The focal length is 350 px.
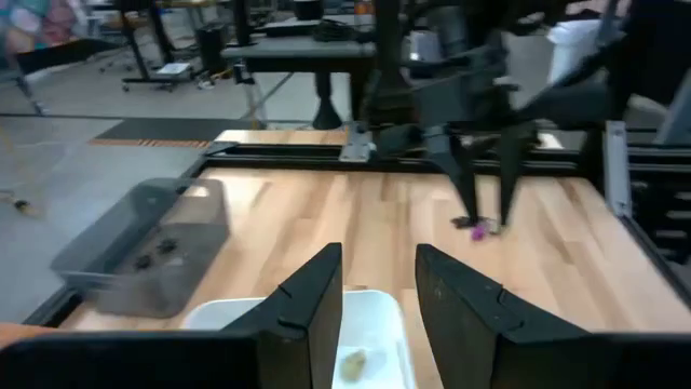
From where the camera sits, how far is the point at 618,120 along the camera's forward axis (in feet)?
1.788

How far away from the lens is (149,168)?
2.472 metres

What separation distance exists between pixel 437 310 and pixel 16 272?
2.315 meters

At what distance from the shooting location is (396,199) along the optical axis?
23.23 inches

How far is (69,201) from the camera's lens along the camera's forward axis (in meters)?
2.174

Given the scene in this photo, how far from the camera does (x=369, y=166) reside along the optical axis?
66.5 cm

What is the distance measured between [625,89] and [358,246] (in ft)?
1.523

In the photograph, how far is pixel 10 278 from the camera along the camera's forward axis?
5.449 feet

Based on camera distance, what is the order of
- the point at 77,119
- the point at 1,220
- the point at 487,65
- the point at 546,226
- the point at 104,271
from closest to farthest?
the point at 487,65, the point at 104,271, the point at 546,226, the point at 1,220, the point at 77,119

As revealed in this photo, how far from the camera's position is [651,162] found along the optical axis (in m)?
0.606

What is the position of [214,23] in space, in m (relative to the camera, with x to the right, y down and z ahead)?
(-1.659, -2.154, 4.287)

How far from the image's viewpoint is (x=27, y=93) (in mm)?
3507

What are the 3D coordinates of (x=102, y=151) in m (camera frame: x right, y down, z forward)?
(-1.939, -0.361, 2.724)

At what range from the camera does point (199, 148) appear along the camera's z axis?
2683mm

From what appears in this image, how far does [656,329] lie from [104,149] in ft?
10.959

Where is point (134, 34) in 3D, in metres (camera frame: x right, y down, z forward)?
(-2.357, -1.801, 3.808)

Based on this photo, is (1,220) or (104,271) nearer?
(104,271)

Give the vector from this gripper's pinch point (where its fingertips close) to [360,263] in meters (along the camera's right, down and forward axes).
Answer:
(0.005, 0.069, 0.366)

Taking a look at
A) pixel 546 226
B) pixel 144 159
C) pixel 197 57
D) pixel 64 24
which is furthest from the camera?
pixel 64 24

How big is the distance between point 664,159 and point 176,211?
846 mm

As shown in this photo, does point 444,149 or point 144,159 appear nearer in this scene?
point 444,149

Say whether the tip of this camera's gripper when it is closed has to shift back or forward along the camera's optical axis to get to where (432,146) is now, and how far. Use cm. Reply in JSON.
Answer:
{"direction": "forward", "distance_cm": 19.8}

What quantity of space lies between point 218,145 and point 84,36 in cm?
586.1

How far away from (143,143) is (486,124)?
122.50 inches

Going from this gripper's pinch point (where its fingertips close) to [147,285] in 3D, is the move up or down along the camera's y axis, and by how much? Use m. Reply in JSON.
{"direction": "down", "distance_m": 0.076}

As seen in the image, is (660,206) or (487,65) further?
(660,206)

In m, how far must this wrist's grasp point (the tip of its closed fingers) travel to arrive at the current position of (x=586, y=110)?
0.217
